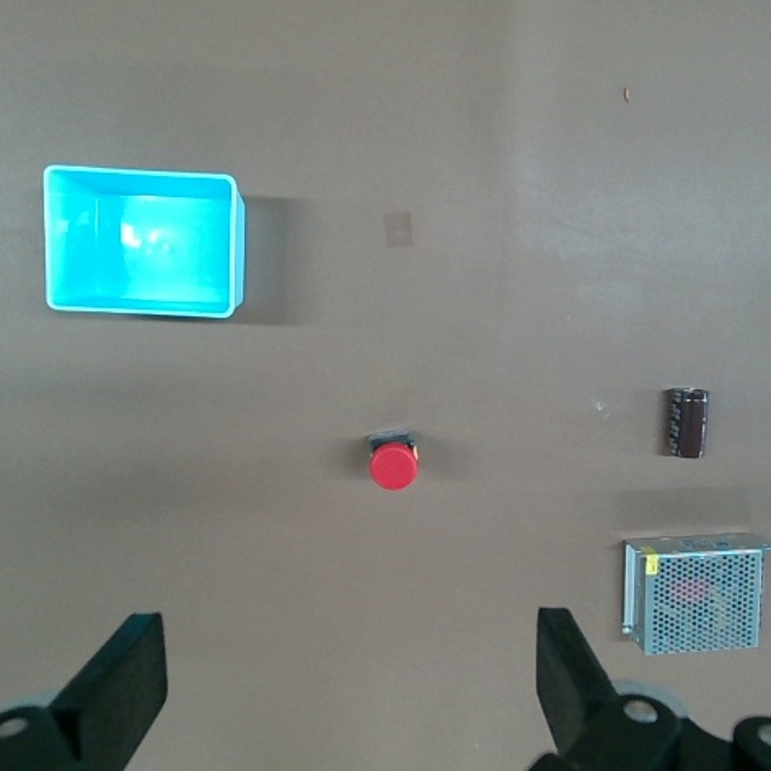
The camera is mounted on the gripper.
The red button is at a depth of 510 millimeters.
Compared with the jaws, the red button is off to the right.
